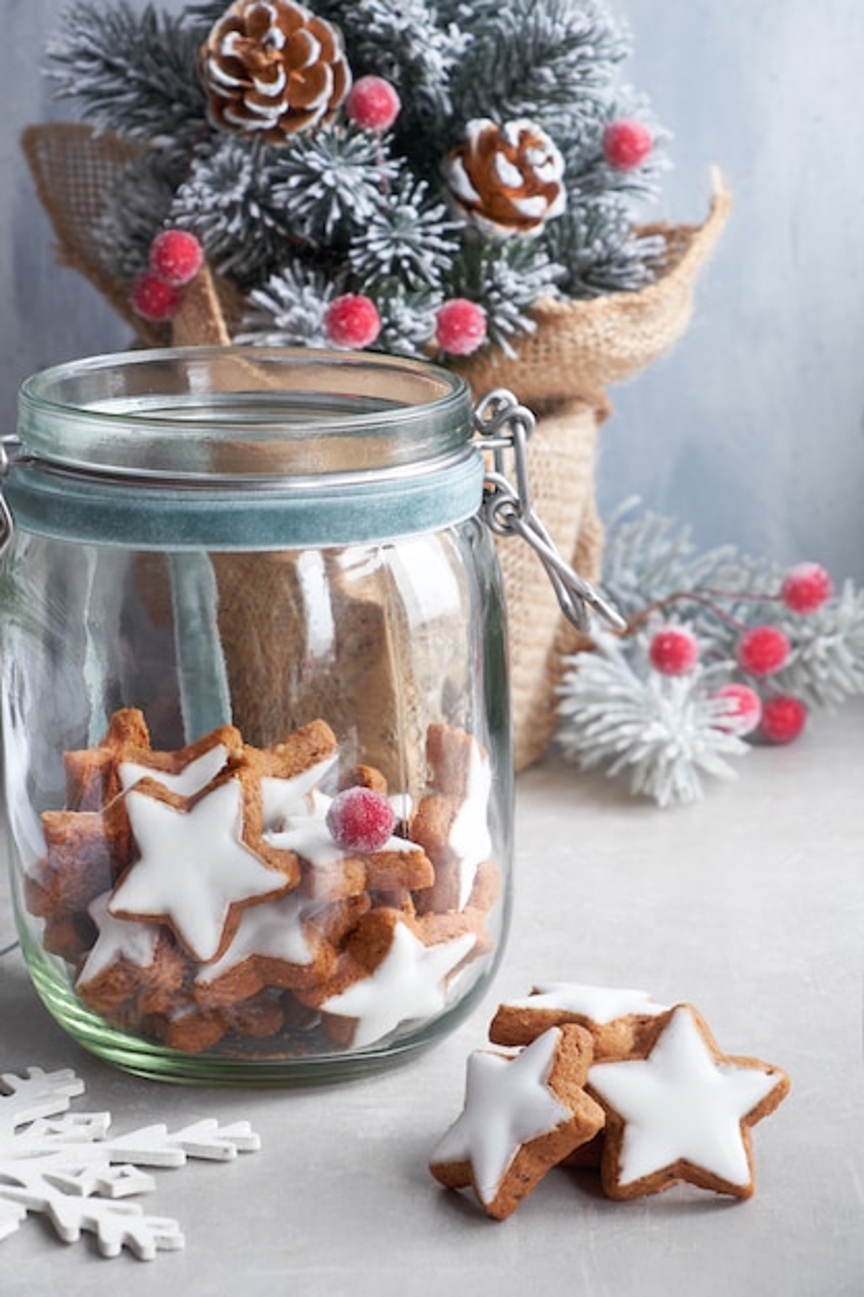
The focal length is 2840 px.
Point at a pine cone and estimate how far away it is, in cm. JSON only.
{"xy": [506, 177], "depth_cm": 68.7}
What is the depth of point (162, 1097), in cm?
58.7
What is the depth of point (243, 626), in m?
0.588
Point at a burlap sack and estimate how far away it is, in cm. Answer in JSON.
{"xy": [533, 378], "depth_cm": 72.5}
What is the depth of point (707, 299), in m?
0.843
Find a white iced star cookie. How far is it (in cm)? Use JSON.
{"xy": [682, 1111], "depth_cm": 54.9}
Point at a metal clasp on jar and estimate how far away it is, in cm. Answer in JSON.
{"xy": [519, 508], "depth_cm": 60.6}
